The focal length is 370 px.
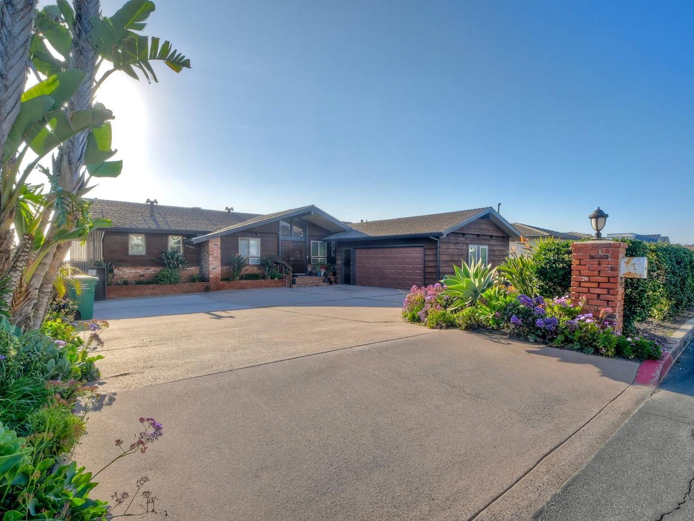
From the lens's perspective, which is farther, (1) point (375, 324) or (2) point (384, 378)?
(1) point (375, 324)

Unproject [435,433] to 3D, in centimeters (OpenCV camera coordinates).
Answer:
(77, 151, 327)

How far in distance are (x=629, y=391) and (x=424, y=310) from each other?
13.4 ft

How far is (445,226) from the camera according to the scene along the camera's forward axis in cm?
1700

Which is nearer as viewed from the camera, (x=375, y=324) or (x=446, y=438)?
(x=446, y=438)

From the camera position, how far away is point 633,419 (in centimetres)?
369

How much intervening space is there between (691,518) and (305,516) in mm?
2373

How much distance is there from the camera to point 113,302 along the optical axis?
13859 millimetres

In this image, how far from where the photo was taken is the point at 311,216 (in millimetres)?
21328

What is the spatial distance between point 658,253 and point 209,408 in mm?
9301

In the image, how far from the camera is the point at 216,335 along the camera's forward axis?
7.04 metres

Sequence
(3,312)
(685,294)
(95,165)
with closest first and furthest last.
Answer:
(3,312)
(95,165)
(685,294)

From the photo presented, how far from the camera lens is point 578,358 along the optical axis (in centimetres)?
555

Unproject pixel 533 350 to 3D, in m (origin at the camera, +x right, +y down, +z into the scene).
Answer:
(2.93, 1.42, 5.92)

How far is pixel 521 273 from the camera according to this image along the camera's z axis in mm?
7820

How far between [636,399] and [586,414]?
0.95 m

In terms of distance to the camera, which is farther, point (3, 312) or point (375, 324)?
point (375, 324)

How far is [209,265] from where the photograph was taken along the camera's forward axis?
707 inches

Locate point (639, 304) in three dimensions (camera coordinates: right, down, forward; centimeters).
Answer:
(513, 78, 665)

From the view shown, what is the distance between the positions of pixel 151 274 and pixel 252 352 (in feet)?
47.5

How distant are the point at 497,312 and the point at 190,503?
6086 mm

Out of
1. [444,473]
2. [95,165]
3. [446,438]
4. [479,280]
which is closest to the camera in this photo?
[444,473]

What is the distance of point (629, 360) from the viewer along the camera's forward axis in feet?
18.1
